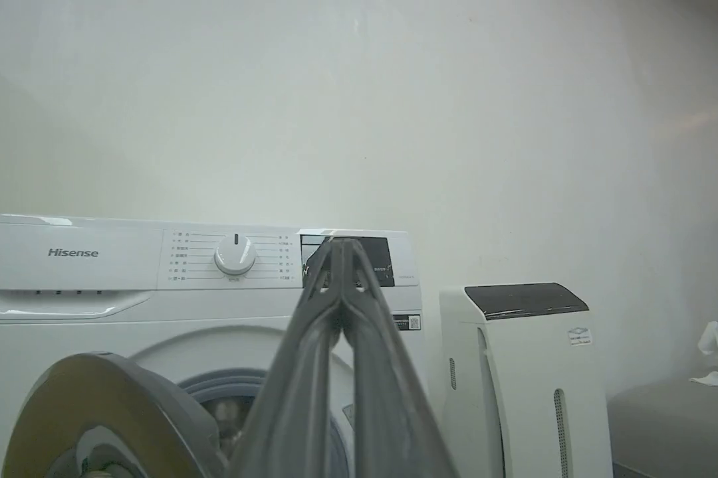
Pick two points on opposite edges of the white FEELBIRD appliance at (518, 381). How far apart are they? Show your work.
Physical span ≈ 38.9 cm
Opposite edges: (447, 382), (600, 380)
Apparent span = √((600 - 447)² + (382 - 380)²) = 153 px
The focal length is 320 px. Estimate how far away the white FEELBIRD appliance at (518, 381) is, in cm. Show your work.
Distance from the camera = focal length · physical span / apparent span = 320 · 38.9 / 153 = 81.4 cm
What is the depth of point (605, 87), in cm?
131.7
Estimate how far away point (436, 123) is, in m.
1.067
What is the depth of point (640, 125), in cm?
134.4
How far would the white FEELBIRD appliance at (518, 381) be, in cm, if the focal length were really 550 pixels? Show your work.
Distance from the camera = focal length · physical span / apparent span = 550 · 38.9 / 153 = 139.8 cm
